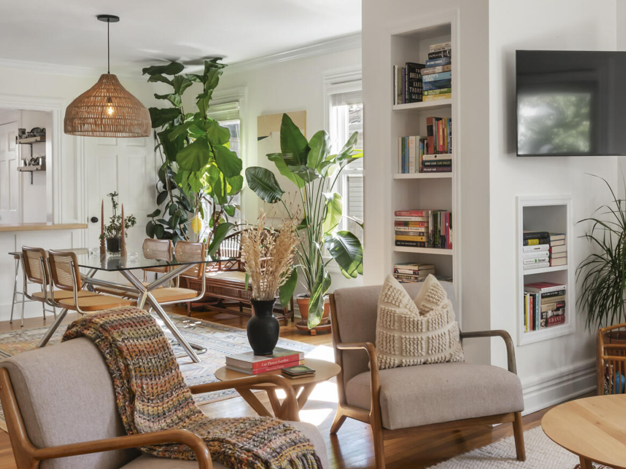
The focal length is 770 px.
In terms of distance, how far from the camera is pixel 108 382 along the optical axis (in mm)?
2661

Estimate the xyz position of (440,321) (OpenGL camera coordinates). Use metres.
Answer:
(0.63, -0.42, -3.72)

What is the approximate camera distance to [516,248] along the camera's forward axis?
4242mm

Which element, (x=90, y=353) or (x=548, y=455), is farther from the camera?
(x=548, y=455)

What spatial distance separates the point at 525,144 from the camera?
13.5 ft

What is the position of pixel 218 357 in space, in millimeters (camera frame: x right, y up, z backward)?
(-670, -900, -5856)

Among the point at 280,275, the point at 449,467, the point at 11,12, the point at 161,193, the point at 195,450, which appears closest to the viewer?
the point at 195,450

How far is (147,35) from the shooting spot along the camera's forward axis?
7.07 m

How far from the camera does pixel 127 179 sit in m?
9.08

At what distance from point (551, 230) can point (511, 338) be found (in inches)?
39.1

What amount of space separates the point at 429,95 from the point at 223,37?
3165 millimetres

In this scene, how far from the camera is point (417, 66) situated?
4.60m

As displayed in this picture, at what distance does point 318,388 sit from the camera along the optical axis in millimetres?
5070

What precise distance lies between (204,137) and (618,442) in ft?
19.0

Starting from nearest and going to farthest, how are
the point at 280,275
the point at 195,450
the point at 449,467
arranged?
the point at 195,450, the point at 449,467, the point at 280,275

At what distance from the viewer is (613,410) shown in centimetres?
294

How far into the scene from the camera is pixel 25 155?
930 cm

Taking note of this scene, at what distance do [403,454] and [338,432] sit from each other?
44 centimetres

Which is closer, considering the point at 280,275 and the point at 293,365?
the point at 293,365

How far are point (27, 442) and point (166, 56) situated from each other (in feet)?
20.7

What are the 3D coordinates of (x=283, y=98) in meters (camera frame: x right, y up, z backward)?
(-0.28, 1.40, -7.97)

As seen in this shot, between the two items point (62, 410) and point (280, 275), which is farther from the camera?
point (280, 275)

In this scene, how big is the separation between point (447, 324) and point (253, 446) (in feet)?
4.89
